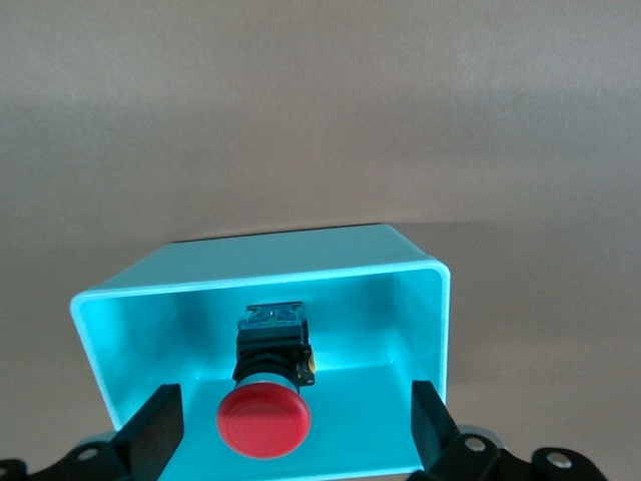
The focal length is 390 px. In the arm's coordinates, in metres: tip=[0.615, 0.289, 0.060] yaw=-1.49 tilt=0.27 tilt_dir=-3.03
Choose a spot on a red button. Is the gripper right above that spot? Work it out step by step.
Red button: at (264, 422)
Where the gripper would land: (299, 391)
Offset right in the image ≈ -0.015 m
Offset up in the image ≈ -0.007 m
Image right, in the arm's axes = (cos(yaw), sin(yaw)) = (cos(-1.49), sin(-1.49)) = (0.081, -0.997)
Image up, in the arm's axes = (-sin(yaw), cos(yaw)) = (0.997, 0.081)
Move = offset right × image right + offset up × image up = -0.015 × (0.081, -0.997) + (-0.007) × (0.997, 0.081) = (-0.008, 0.014) m
New position = tip + move = (0.615, 0.289) + (-0.008, 0.014) = (0.607, 0.303) m
Distance to move = √((-0.008)² + 0.014²) = 0.016 m
Lined up (within 0.02 m)? 0.016 < 0.02, so yes
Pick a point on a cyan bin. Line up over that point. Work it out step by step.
Cyan bin: at (432, 302)
Where the gripper would land: (299, 391)
Offset right in the image ≈ 0.056 m
Offset up in the image ≈ 0.036 m
Image right, in the arm's axes = (cos(yaw), sin(yaw)) = (cos(-1.49), sin(-1.49)) = (0.081, -0.997)
Image up, in the arm's axes = (-sin(yaw), cos(yaw)) = (0.997, 0.081)
Move = offset right × image right + offset up × image up = 0.056 × (0.081, -0.997) + 0.036 × (0.997, 0.081) = (0.040, -0.053) m
New position = tip + move = (0.615, 0.289) + (0.040, -0.053) = (0.655, 0.236) m
Distance to move = √(0.040² + (-0.053)²) = 0.066 m
Lined up before moving (within 0.02 m)? 0.066 ≥ 0.02, so no
